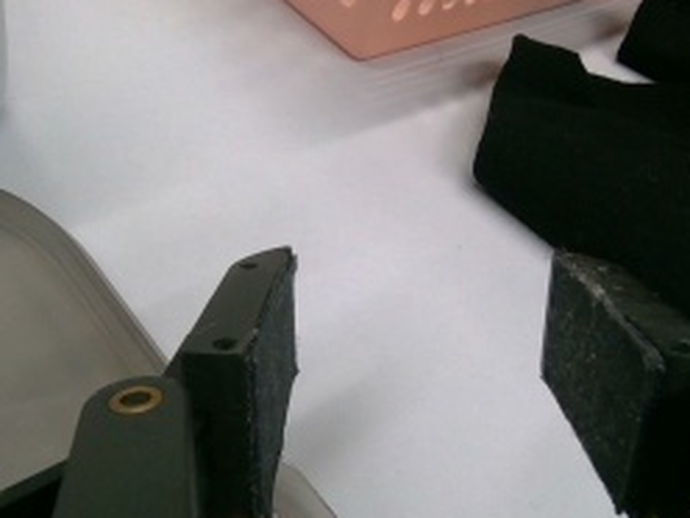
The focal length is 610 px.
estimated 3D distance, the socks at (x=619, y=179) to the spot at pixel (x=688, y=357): 5.4 inches
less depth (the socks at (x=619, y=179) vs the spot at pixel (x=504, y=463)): the spot at pixel (x=504, y=463)
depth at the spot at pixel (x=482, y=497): 5.4 inches
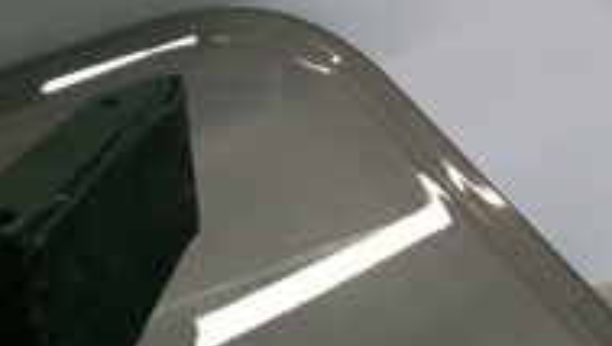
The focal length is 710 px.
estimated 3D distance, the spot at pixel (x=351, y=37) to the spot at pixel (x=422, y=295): 2.8 inches
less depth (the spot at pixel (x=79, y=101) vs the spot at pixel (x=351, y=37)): the spot at pixel (x=79, y=101)
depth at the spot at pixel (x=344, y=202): 5.6 inches
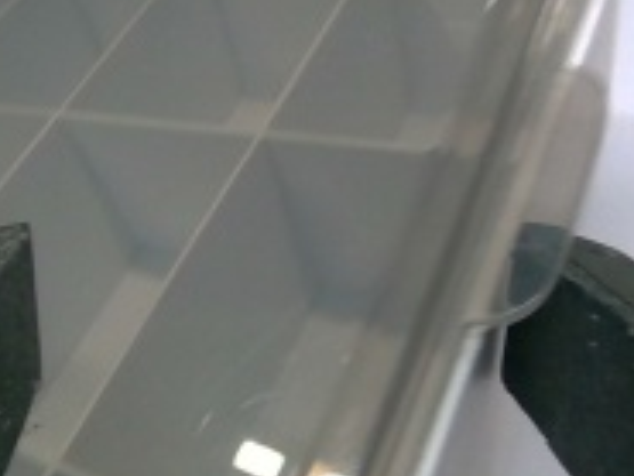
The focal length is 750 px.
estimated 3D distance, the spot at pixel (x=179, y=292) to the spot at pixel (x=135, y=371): 0.7 inches
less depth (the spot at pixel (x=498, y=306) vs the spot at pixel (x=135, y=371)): the spot at pixel (x=498, y=306)
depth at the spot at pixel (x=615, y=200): 7.8 inches
